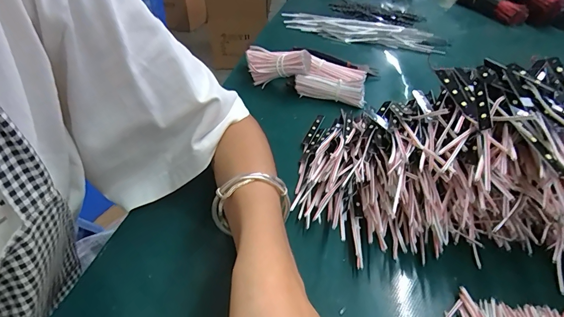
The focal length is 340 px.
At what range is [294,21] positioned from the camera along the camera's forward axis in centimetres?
68.4

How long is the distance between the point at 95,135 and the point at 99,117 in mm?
18

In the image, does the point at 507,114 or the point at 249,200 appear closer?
the point at 249,200

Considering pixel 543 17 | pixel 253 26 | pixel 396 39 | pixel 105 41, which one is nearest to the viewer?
pixel 105 41

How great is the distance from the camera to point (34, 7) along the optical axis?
0.19 metres

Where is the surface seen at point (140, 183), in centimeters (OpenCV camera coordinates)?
(-12.8, 2.2, 31.2)

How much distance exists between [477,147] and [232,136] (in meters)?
0.20

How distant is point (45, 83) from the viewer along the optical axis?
203mm

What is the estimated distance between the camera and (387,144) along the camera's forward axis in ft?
1.01

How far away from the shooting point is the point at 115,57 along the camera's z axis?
0.23 metres

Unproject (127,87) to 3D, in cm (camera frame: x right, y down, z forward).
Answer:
(-10.8, -5.0, 23.9)

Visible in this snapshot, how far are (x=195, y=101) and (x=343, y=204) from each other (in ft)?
0.52

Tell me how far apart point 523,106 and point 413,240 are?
0.13 meters

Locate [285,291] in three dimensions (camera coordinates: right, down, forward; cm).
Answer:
(0.2, 6.7, 17.3)

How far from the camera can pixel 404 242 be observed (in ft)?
0.94

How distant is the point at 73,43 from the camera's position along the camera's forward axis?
21.3 centimetres

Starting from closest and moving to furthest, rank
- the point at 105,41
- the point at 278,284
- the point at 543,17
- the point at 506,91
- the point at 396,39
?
the point at 278,284
the point at 105,41
the point at 506,91
the point at 396,39
the point at 543,17

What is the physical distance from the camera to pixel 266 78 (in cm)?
49.0

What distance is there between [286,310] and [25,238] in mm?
146

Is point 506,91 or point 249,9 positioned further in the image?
point 249,9

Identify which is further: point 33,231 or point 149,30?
point 149,30

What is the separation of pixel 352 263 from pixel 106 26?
24.4 centimetres

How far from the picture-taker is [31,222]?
0.19 metres
